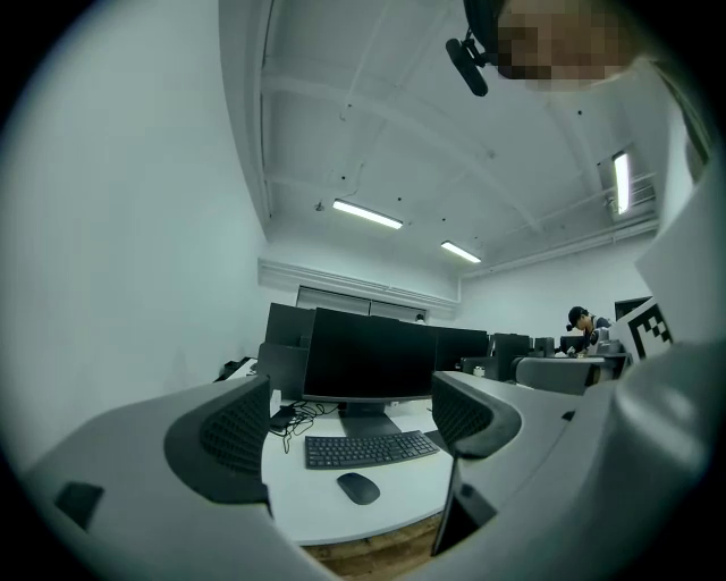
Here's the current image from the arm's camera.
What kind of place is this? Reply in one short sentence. It is an office-like room with white walls and computer desks.
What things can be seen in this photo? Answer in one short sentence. There are black monitors, a keyboard, a mouse, some cables, a white desk, ceiling lights, and a person in the background.
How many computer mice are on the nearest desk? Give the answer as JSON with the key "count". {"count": 1}
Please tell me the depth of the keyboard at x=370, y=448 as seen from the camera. 1.4 ft.
